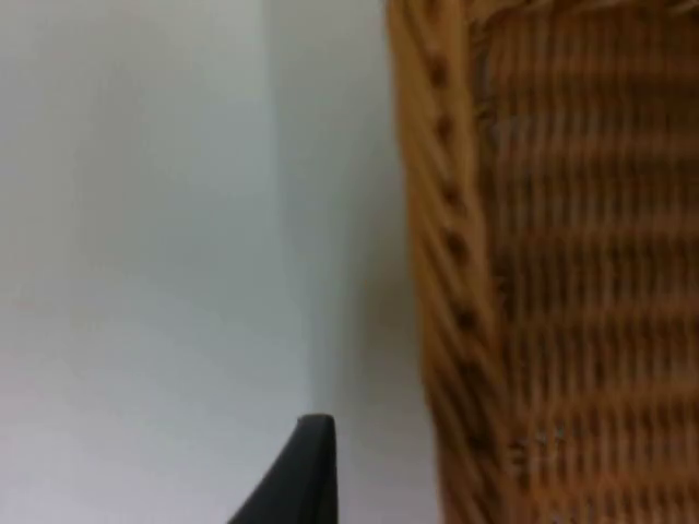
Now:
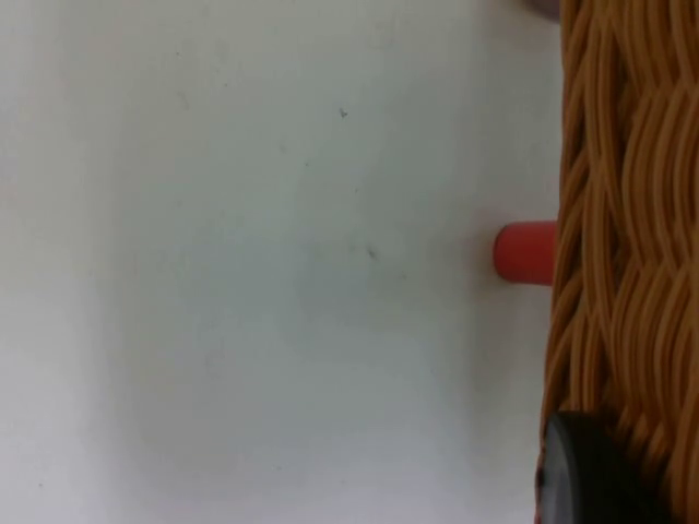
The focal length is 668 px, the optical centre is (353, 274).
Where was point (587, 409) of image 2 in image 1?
moved
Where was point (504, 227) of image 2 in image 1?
out of view
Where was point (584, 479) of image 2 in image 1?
on the gripper
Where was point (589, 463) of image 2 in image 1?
on the gripper
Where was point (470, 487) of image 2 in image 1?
out of view
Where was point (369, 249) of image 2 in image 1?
out of view
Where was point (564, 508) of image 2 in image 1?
on the gripper
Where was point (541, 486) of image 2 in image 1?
on the gripper
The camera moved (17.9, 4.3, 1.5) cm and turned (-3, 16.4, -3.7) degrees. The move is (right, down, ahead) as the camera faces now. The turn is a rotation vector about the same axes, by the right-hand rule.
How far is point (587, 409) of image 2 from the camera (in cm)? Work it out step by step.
Same point in image 1: it moved, so can't triangulate
Estimated depth: about 12.4 cm
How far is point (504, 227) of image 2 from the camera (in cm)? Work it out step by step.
Same point in image 1: out of view, so can't triangulate
Estimated depth: about 31.0 cm
